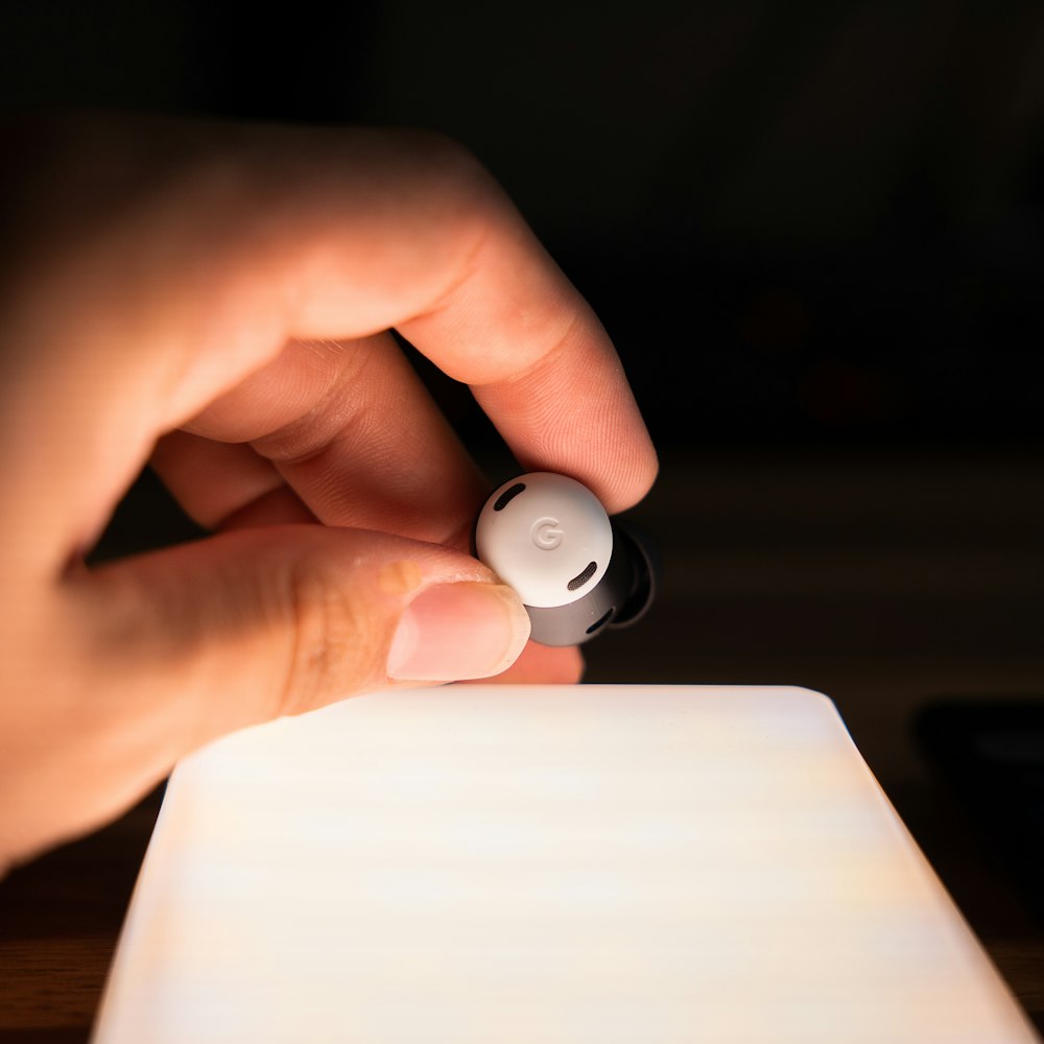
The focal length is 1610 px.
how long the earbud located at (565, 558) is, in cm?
It's 2cm long.
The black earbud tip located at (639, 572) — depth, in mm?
211mm or so.
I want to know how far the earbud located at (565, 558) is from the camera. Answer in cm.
19cm.
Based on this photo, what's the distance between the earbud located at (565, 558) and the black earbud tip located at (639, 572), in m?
Around 0.02m, point to point.
